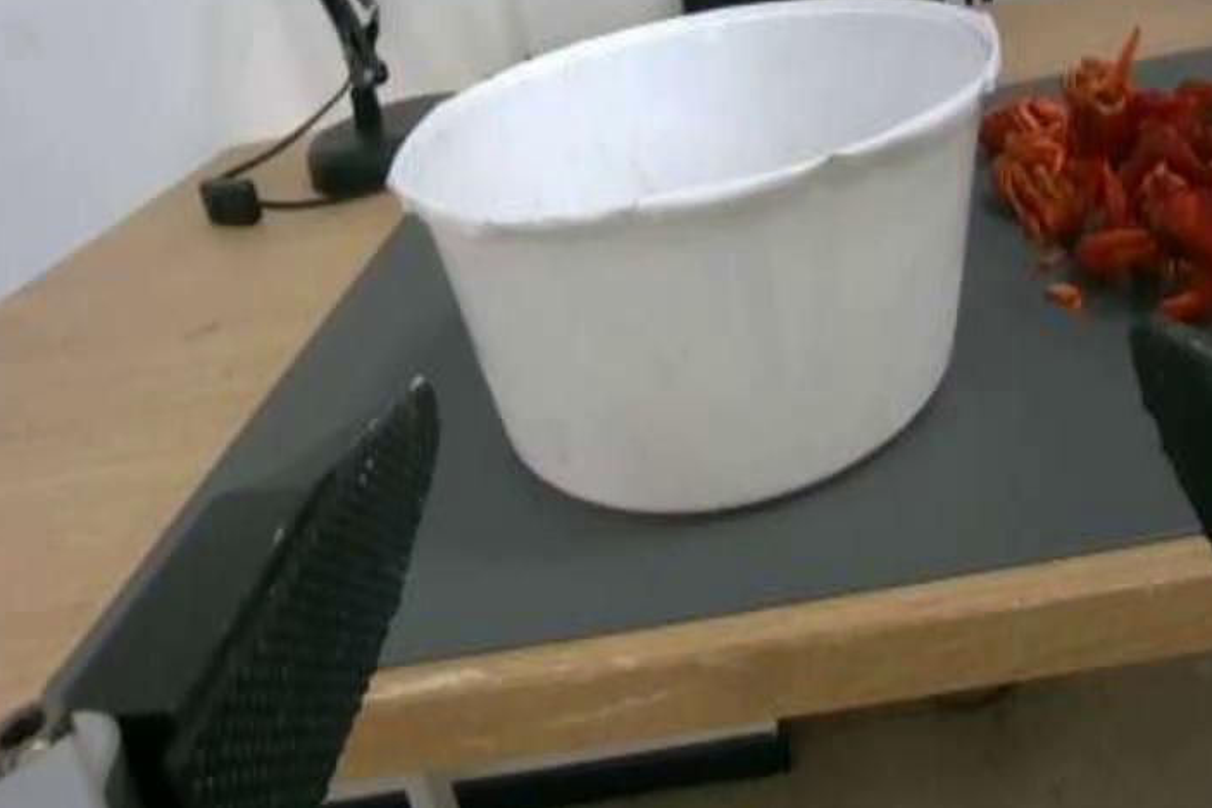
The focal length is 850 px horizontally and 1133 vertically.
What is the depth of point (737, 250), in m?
0.237
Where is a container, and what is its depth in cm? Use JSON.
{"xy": [700, 214], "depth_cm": 23.1}
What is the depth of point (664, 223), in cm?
23.2
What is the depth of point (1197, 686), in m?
1.130
